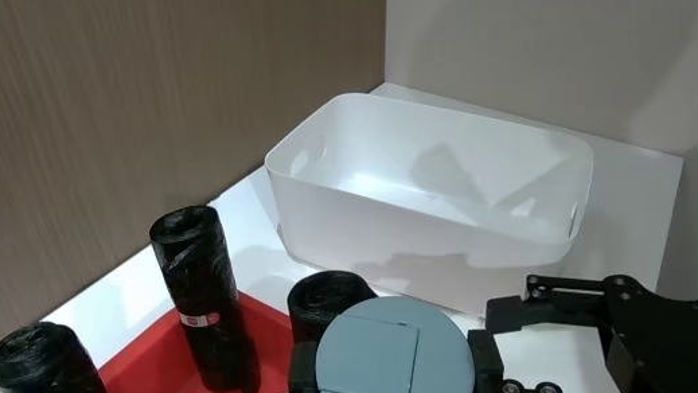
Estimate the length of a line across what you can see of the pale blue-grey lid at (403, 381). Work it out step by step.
True span ~ 4.9 cm
Edge pixels: (319, 392), (474, 372)
Span in pixels = sqrt((474 - 319)**2 + (392 - 372)**2) = 156 px
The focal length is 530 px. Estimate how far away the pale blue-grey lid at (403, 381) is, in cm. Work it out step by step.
Depth = focal length * true span / span in pixels = 530 * 4.9 / 156 = 16.6 cm
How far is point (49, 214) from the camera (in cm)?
47.5
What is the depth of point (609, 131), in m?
0.78
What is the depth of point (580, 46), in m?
0.75
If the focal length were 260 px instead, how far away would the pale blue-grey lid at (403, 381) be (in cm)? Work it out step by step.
Depth = focal length * true span / span in pixels = 260 * 4.9 / 156 = 8.2 cm
